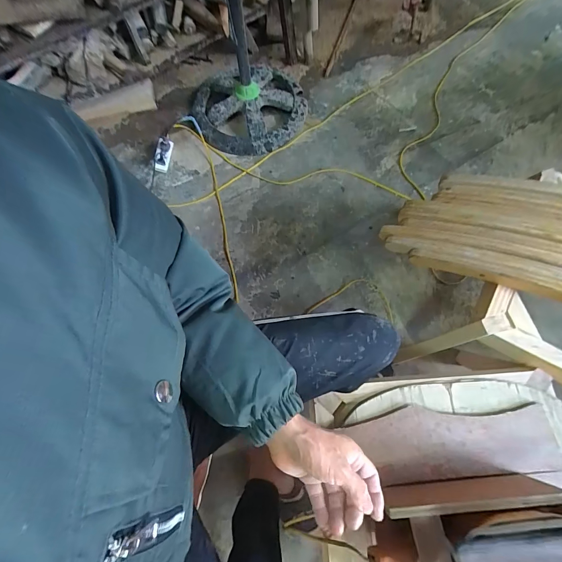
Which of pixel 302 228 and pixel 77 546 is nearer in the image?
pixel 77 546

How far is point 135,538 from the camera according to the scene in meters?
0.158

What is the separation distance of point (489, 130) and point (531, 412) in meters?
1.270

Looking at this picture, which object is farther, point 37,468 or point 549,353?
point 549,353

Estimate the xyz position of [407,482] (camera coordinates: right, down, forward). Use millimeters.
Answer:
(212, 338, 530)

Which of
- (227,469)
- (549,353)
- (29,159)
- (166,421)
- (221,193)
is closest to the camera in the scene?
(29,159)

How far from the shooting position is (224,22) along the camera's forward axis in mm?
1040

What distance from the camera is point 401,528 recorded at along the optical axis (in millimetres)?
502

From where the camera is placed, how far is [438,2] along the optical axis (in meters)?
1.784

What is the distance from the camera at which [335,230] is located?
1155 millimetres

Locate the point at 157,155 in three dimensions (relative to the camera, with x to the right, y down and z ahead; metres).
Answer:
(-0.460, -0.469, 1.180)

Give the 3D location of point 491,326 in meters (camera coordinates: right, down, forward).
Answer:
(0.427, 0.092, 0.640)

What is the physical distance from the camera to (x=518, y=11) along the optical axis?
72.74 inches

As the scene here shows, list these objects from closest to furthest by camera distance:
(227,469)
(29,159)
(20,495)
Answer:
(20,495)
(29,159)
(227,469)

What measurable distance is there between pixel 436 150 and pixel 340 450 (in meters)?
1.287

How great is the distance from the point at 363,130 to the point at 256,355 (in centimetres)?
128.2

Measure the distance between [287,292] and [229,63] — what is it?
1.051 m

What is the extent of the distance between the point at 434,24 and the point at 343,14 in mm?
557

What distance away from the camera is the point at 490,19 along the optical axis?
5.696 feet

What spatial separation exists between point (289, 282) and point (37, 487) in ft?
3.189

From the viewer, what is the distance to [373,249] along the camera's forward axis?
44.48 inches

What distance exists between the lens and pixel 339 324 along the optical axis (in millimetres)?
510

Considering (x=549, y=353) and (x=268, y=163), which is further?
(x=268, y=163)
